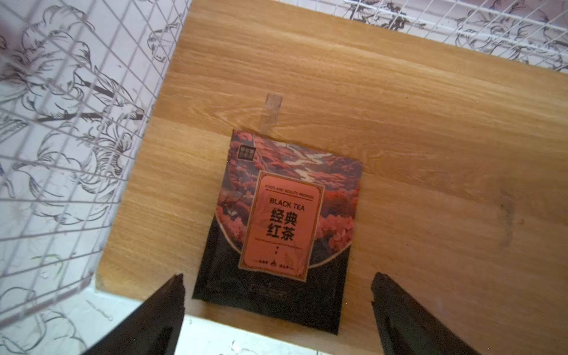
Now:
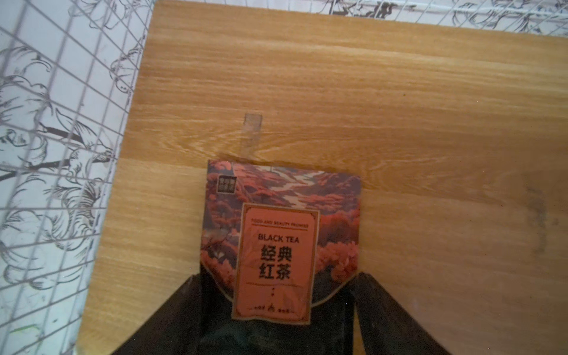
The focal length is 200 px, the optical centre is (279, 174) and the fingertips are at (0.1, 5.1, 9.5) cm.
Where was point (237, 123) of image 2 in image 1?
[259, 101]
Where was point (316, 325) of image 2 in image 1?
[310, 284]
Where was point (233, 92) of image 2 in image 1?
[259, 73]
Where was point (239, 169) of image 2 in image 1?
[258, 142]
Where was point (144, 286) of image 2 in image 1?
[162, 229]
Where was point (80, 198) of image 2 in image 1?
[108, 149]
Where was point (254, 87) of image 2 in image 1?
[278, 72]
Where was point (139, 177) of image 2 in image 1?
[168, 135]
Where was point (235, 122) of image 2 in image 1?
[258, 99]
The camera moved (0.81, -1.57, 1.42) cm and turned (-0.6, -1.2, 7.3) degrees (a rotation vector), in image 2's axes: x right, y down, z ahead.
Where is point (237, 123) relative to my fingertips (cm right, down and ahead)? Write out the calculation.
Match in image 1: (259, 101)
Lens distortion: small
Without the rotation = (259, 101) rotated by (0.6, 1.2, -7.3) degrees = (254, 102)
Disparity in y = 102 − 123 = -21 px
Pixels from centre = 102 − 174 = -72 px
Depth = (focal length × move down − pixels from centre × move ahead) / disparity = (200 × (-1.57) − (-72) × 1.42) / (-21) = (-314 − (-102.24)) / (-21) = -211.76 / (-21) = 10.1 cm
Right of the camera ≈ -2.1 cm
Down from the camera ≈ -2.4 cm
Offset = (right, down, depth) − fingertips = (-2.1, -2.4, 10.1) − (0.1, 5.1, 9.5) = (-2.2, -7.5, 0.6) cm
Would the fingertips close on that exact spot? no
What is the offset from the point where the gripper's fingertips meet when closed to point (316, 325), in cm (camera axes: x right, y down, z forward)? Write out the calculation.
Match in image 1: (310, 284)
Lens distortion: small
Without the rotation = (310, 284) rotated by (0.6, 1.2, -7.3) degrees = (328, 277)
Disparity in y = 277 − 325 = -48 px
Pixels from centre = 277 − 174 = 103 px
Depth = (focal length × move down − pixels from centre × move ahead) / disparity = (200 × (-1.57) − 103 × 1.42) / (-48) = (-314 − 146.26) / (-48) = -460.26 / (-48) = 9.6 cm
Right of the camera ≈ 1.8 cm
Down from the camera ≈ 6.8 cm
Offset = (right, down, depth) − fingertips = (1.8, 6.8, 9.6) − (0.1, 5.1, 9.5) = (1.7, 1.7, 0.1) cm
Would the fingertips close on that exact spot? maybe
